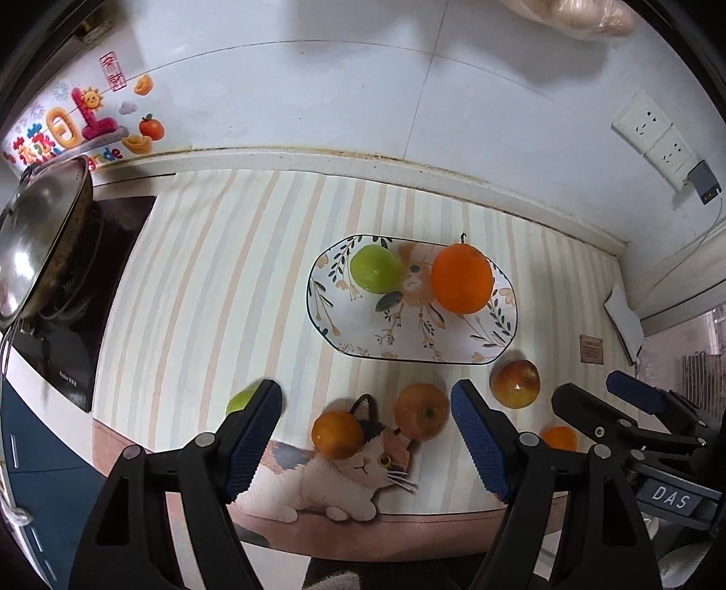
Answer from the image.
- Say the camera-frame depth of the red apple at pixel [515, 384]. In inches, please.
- Roughly 11.2 in.
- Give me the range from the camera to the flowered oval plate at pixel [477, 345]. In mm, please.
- The depth is 335 mm.
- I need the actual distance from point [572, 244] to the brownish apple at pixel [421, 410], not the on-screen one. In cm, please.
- Straight line: 45.5 cm.
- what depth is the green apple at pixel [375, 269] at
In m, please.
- I'd say 0.305 m.
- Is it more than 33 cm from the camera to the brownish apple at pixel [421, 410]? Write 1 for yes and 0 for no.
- 0
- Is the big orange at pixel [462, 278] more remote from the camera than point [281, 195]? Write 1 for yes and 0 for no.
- 0
